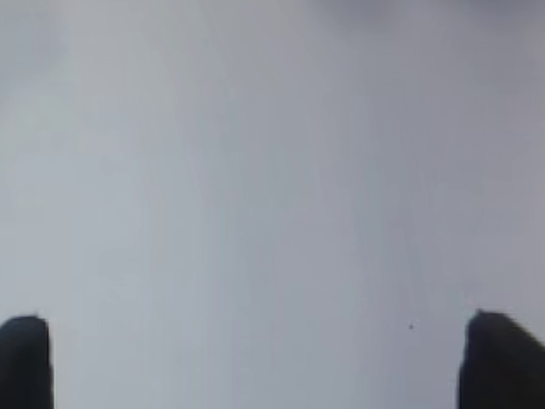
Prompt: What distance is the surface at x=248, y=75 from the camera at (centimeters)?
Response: 27.1 centimeters

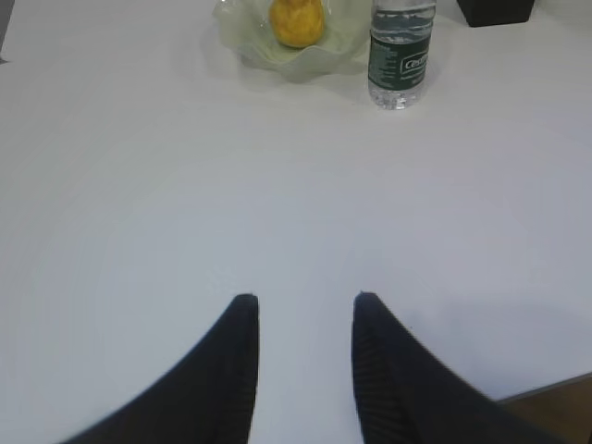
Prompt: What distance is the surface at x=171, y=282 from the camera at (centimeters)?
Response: 38.4 centimeters

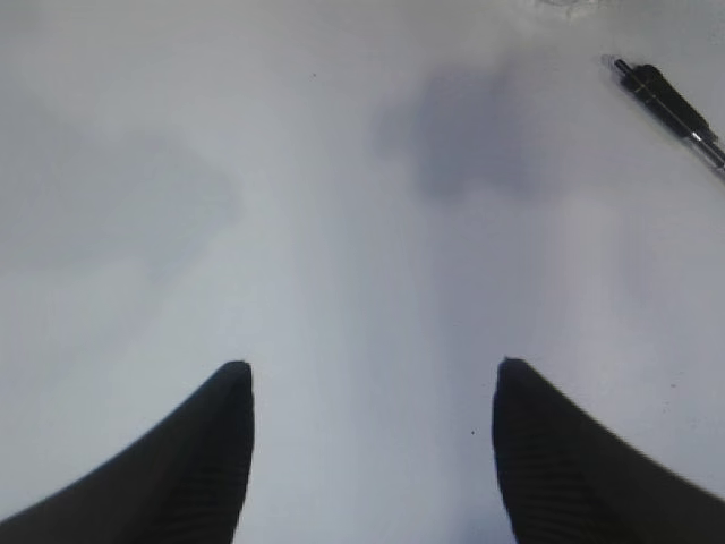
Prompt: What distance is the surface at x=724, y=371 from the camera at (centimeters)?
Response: 29.1 centimeters

